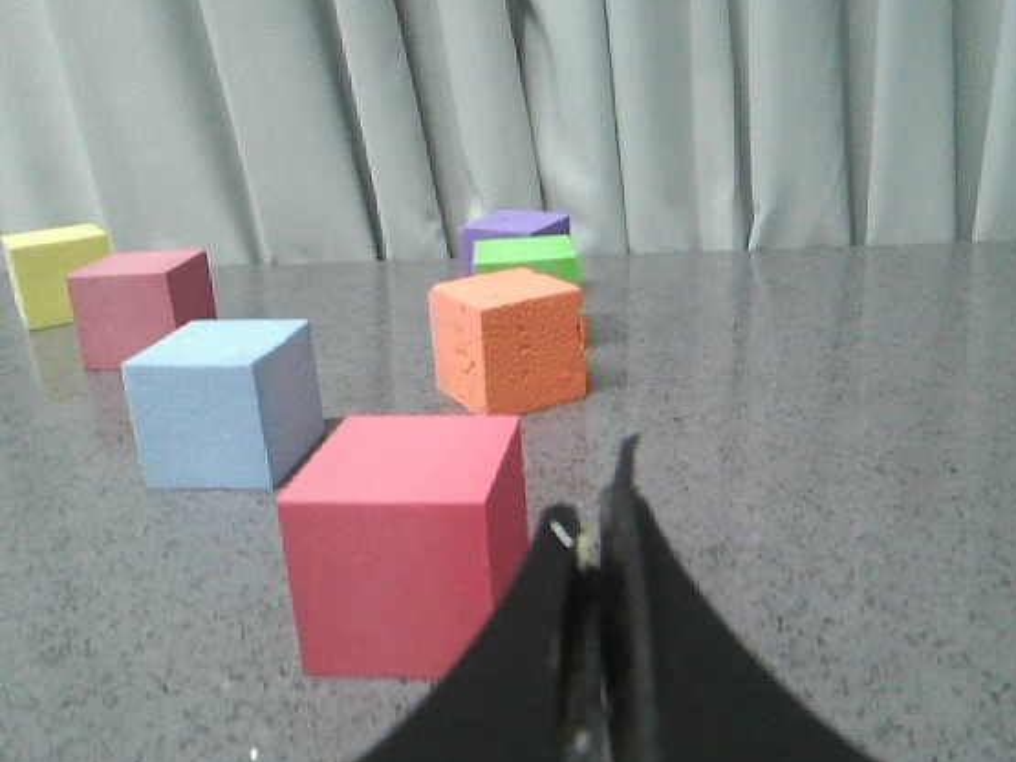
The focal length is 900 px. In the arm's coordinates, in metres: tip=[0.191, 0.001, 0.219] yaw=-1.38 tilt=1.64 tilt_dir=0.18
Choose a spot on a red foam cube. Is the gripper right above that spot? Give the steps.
Red foam cube: pixel (405, 524)
Where the gripper would land: below the image
Gap right in the image ≈ -0.060 m
Gap up in the image ≈ 0.129 m
Image right, in the arm's axes = (cos(yaw), sin(yaw)) = (cos(-1.38), sin(-1.38)) = (0.190, -0.982)
Image up, in the arm's axes = (-sin(yaw), cos(yaw)) = (0.982, 0.190)
Move = gap right × image right + gap up × image up = -0.060 × (0.190, -0.982) + 0.129 × (0.982, 0.190) = (0.115, 0.083) m
Target = tip + move = (0.191, 0.001) + (0.115, 0.083) = (0.306, 0.084) m
Distance to move = √(0.115² + 0.083²) = 0.142 m
Lined up (within 0.02 m)? 0.142 ≥ 0.02, so no
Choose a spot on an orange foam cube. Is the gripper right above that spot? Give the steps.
Orange foam cube: pixel (509, 326)
Where the gripper would land: below the image
Gap right in the image ≈ -0.045 m
Gap up in the image ≈ 0.323 m
Image right, in the arm's axes = (cos(yaw), sin(yaw)) = (cos(-1.38), sin(-1.38)) = (0.190, -0.982)
Image up, in the arm's axes = (-sin(yaw), cos(yaw)) = (0.982, 0.190)
Move = gap right × image right + gap up × image up = -0.045 × (0.190, -0.982) + 0.323 × (0.982, 0.190) = (0.309, 0.106) m
Target = tip + move = (0.191, 0.001) + (0.309, 0.106) = (0.500, 0.107) m
Distance to move = √(0.309² + 0.106²) = 0.327 m
Lined up (within 0.02 m)? 0.327 ≥ 0.02, so no
